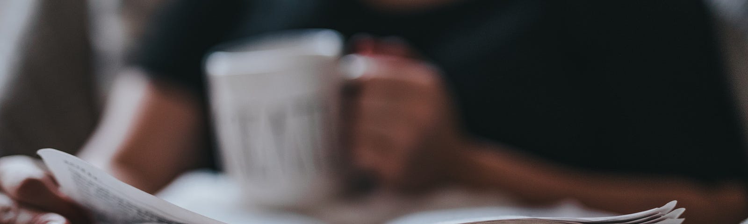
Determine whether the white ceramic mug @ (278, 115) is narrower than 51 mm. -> Nope.
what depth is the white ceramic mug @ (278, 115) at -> 0.312 m.
